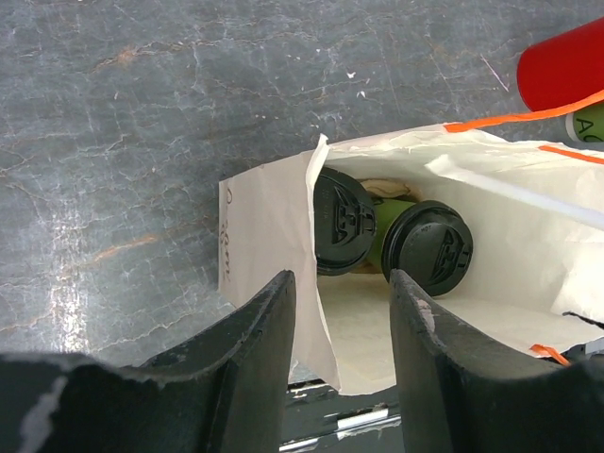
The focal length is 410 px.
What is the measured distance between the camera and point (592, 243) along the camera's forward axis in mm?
261

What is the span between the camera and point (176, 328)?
1.358 feet

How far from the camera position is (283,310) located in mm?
118

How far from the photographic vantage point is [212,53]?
416mm

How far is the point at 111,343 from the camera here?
0.40 meters

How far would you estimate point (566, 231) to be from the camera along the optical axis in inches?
10.93

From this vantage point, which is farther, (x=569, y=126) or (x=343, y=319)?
(x=569, y=126)

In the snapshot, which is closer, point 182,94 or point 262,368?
point 262,368

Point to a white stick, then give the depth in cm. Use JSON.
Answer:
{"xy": [592, 218], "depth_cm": 23.7}

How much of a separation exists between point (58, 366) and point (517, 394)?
0.04 metres

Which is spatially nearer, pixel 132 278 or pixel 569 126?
pixel 132 278

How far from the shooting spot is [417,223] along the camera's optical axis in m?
0.34

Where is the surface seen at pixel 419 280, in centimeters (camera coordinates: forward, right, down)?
(35.4, 10.5, 4.8)

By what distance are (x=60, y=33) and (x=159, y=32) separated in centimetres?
7.9

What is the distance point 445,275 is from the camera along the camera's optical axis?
14.23 inches

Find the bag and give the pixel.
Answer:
(261,227)

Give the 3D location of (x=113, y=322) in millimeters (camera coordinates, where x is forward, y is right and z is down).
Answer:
(394, -172, 88)

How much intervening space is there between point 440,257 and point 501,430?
322mm

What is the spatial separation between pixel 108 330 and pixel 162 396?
0.39 meters
